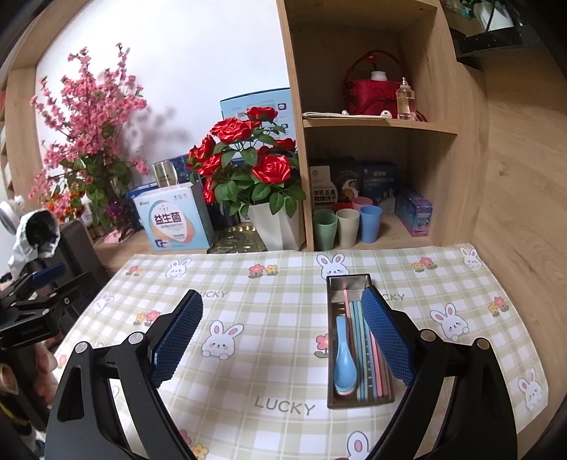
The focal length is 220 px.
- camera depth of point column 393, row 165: 28.3 in.
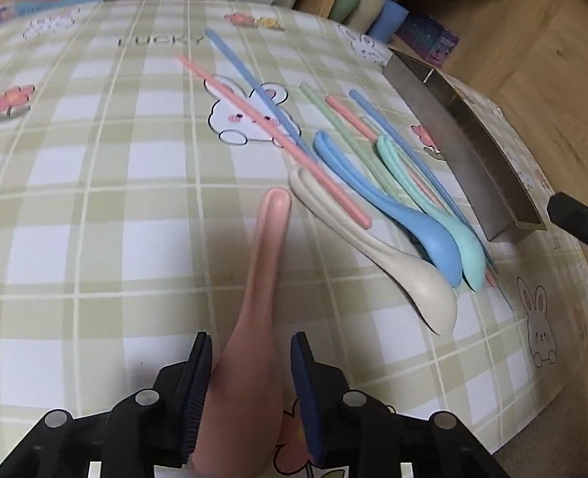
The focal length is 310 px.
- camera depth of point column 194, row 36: 10.9 in.
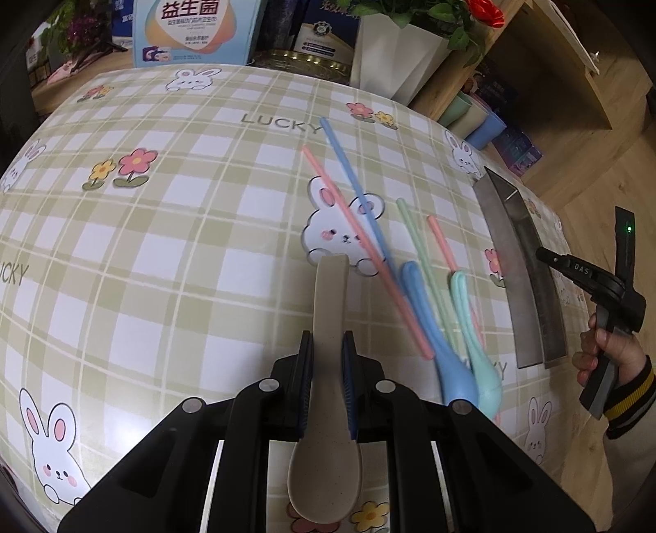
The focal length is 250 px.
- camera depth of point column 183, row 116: 8.3 in.
